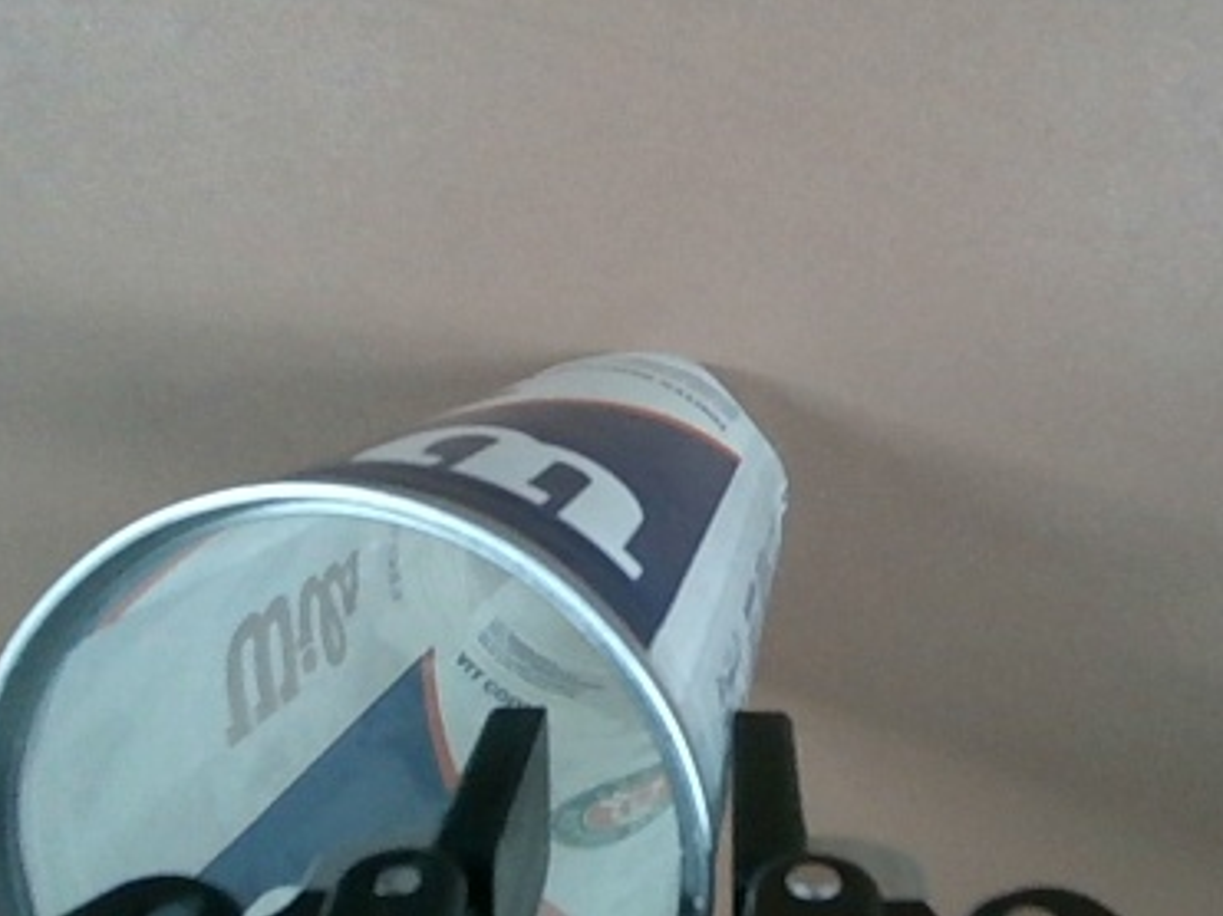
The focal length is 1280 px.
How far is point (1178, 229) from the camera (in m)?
0.31
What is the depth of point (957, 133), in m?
0.32
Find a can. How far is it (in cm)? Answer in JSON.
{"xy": [248, 693], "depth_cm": 17.8}
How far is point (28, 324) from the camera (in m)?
0.34
